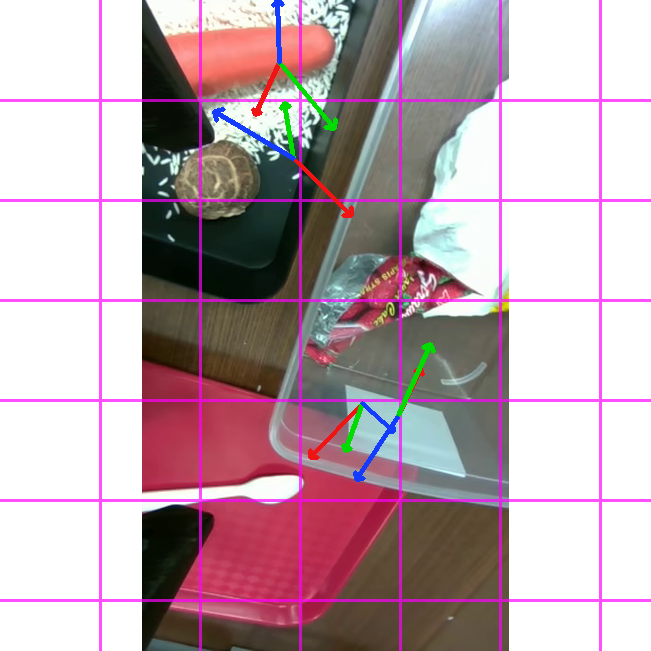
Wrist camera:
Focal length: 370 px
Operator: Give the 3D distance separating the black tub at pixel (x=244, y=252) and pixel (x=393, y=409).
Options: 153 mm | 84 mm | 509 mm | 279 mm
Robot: 153 mm
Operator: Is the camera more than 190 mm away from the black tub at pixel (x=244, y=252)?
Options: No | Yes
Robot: Yes
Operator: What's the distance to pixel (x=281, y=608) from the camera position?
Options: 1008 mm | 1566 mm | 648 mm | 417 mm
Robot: 417 mm
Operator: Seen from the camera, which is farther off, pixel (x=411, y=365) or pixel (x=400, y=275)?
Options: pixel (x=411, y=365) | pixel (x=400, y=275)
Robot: pixel (x=411, y=365)
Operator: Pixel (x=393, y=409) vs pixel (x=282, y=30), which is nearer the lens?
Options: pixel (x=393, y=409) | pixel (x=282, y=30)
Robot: pixel (x=282, y=30)
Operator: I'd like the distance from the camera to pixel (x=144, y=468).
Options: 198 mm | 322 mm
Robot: 322 mm
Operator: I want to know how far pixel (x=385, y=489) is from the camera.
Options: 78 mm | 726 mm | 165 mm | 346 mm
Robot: 346 mm
